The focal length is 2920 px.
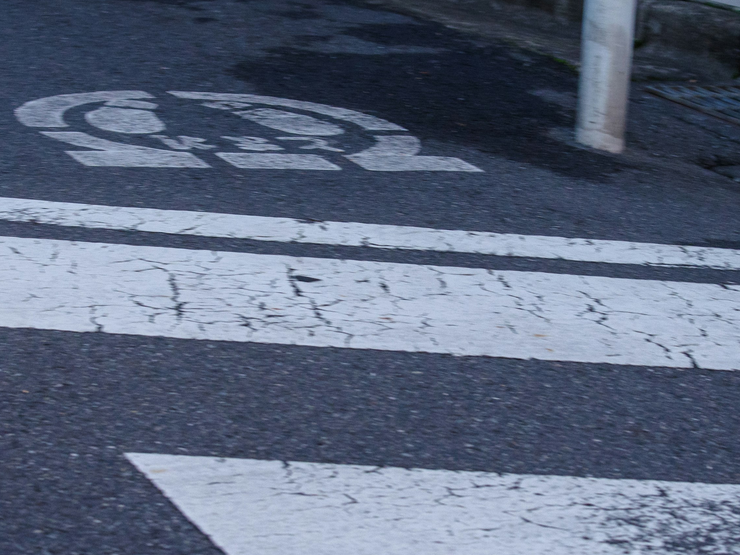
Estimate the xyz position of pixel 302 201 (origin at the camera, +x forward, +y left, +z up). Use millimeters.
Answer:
(9460, 218, 246)

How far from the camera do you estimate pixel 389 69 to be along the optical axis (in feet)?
44.6

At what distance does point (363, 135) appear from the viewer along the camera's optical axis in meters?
11.3

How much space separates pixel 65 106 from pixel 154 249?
3.11 meters

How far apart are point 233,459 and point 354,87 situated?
23.1ft

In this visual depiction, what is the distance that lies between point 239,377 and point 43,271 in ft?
3.95

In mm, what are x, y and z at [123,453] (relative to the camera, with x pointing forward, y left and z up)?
(5842, 492, -353)

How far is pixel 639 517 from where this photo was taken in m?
5.70

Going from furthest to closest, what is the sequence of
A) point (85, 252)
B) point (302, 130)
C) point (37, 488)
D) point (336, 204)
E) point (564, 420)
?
point (302, 130) → point (336, 204) → point (85, 252) → point (564, 420) → point (37, 488)

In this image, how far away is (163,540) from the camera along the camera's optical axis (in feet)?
17.1

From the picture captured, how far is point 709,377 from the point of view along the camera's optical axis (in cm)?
721

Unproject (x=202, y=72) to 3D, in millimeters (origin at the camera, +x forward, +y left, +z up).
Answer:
(12723, 731, 896)

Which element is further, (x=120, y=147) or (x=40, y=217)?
(x=120, y=147)

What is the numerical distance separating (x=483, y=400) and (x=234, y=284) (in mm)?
1333

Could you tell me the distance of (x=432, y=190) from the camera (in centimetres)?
1002

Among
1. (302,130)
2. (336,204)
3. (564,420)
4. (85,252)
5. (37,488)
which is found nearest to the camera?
(37,488)

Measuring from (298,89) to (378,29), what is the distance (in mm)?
2856

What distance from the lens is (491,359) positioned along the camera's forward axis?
23.4 feet

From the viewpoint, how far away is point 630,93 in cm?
1381

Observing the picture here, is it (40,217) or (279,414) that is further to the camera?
(40,217)

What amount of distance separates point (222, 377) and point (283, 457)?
0.73 metres

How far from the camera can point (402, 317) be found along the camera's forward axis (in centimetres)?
758

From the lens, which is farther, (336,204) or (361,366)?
(336,204)
